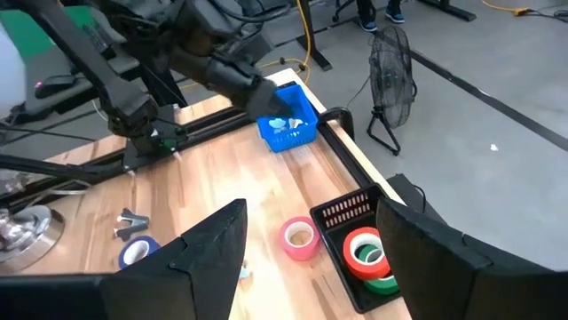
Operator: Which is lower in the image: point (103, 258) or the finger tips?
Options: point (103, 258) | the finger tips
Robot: point (103, 258)
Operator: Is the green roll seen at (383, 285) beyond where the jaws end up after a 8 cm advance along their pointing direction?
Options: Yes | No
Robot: Yes
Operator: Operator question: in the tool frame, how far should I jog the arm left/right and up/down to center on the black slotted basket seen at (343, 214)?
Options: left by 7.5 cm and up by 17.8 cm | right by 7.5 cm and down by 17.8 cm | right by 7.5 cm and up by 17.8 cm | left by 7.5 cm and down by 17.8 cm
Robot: right by 7.5 cm and down by 17.8 cm
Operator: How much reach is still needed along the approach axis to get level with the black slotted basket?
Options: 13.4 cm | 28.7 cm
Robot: 28.7 cm
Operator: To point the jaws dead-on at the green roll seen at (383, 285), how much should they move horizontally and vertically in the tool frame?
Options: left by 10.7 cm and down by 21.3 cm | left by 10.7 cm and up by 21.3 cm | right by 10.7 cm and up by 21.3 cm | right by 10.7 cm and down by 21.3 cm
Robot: right by 10.7 cm and down by 21.3 cm
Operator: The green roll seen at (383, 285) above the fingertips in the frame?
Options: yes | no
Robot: no
